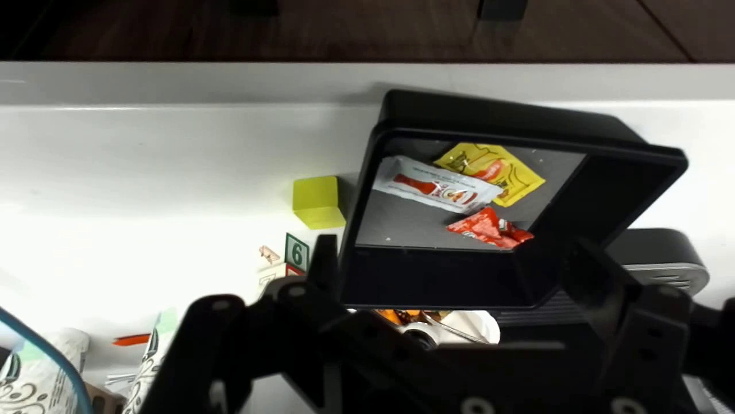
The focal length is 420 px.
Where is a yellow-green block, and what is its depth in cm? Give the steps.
Location: (316, 198)
Opposite edges: (292, 206), (338, 201)
Span in pixels = √((338 − 292)² + (206 − 201)²) = 46 px
Actual span ≈ 3.2 cm
Distance from the camera = focal length × actual span ÷ span in pixels = 420 × 3.2 ÷ 46 = 29.2 cm
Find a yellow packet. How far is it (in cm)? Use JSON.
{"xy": [517, 177], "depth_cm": 26.4}
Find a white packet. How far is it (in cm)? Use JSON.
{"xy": [428, 184], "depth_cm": 25.5}
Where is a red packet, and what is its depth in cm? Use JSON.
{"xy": [485, 226], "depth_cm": 29.6}
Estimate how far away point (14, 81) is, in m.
0.232
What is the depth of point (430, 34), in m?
0.312
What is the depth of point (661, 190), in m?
0.235
